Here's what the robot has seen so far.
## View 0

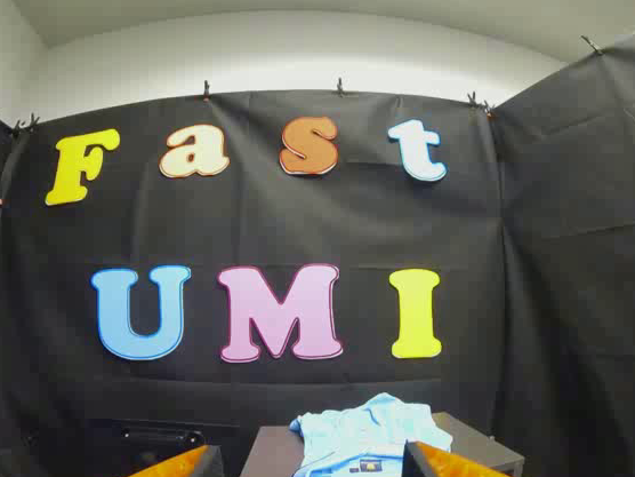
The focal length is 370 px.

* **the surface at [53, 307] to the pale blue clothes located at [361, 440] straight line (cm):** 106
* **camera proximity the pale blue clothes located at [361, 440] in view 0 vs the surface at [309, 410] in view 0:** pale blue clothes located at [361, 440] in view 0
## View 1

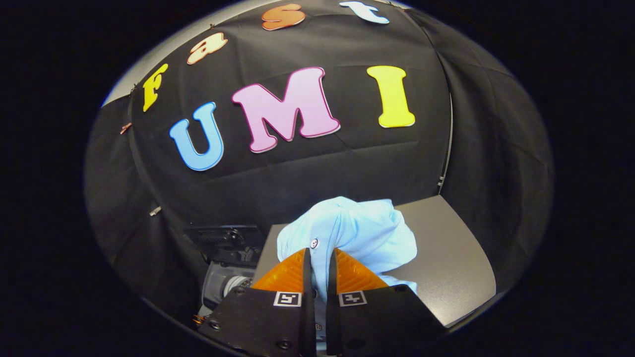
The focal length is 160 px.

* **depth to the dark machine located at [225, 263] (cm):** 48
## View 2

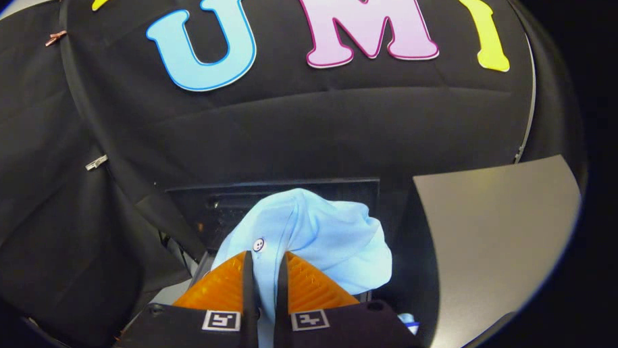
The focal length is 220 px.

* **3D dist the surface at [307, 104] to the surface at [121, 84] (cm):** 63
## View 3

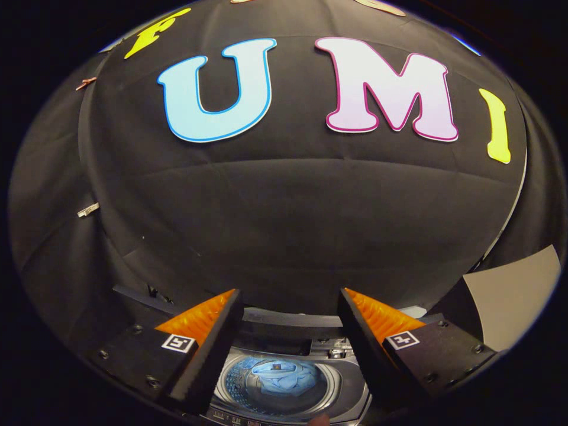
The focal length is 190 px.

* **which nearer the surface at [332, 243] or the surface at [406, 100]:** surface at [406, 100]
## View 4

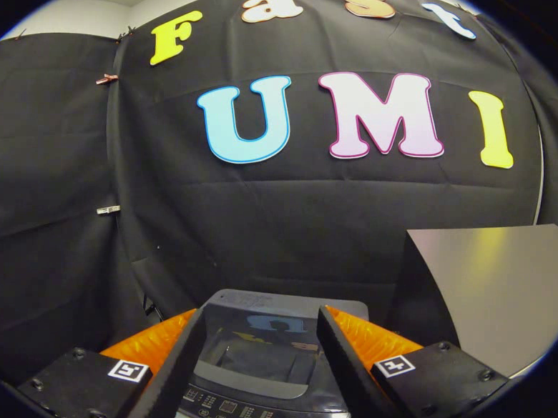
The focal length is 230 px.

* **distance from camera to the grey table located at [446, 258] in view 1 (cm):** 18
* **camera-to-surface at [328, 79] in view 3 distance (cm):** 29
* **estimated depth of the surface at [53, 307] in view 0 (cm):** 98
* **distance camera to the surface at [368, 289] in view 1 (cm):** 7
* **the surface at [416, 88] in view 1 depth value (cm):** 44
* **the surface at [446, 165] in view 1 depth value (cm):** 61
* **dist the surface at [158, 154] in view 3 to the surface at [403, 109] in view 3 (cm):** 57
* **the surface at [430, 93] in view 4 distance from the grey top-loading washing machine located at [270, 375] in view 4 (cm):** 89
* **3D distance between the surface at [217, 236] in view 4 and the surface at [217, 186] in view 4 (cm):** 21
